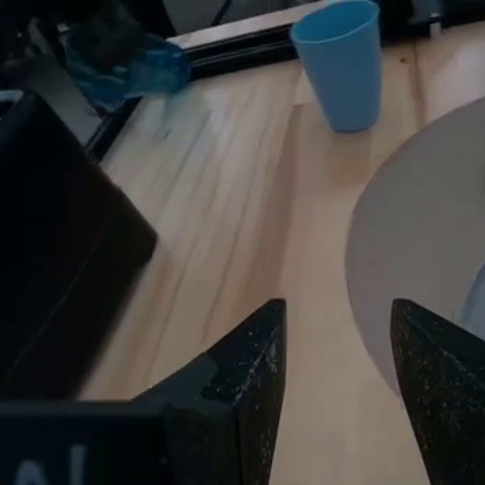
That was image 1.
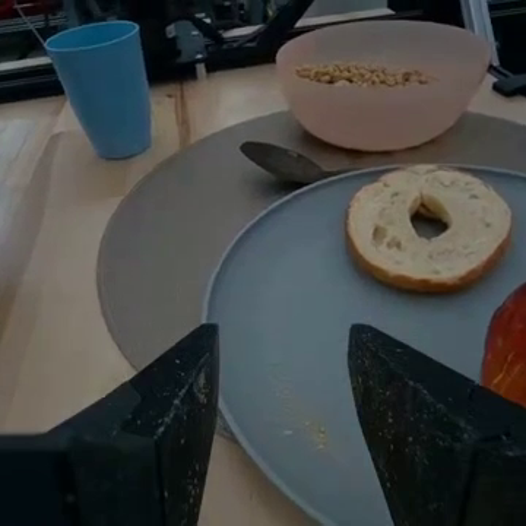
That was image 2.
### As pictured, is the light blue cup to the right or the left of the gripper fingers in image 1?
Right.

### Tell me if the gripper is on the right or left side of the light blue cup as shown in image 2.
Right.

